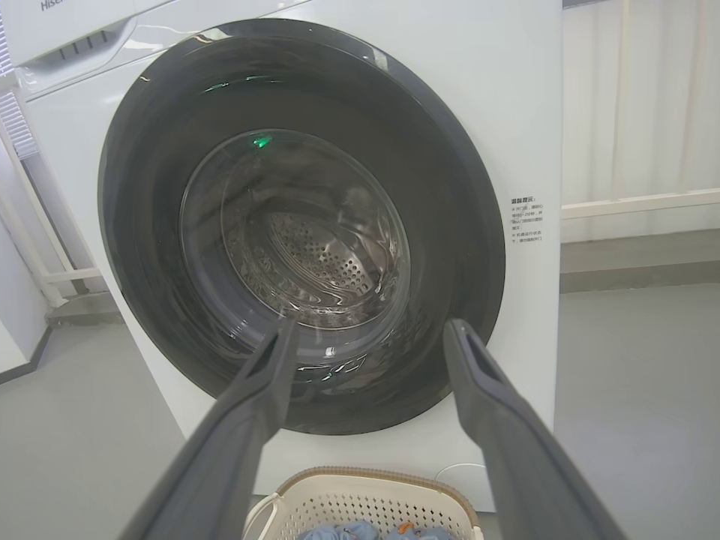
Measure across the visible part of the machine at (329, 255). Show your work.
Physical span ≈ 56.6 cm
Edges: (92, 255), (558, 255)
Apparent span = 558 − 92 = 466 px
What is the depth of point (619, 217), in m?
1.153
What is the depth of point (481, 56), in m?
0.309
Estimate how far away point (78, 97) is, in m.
0.399
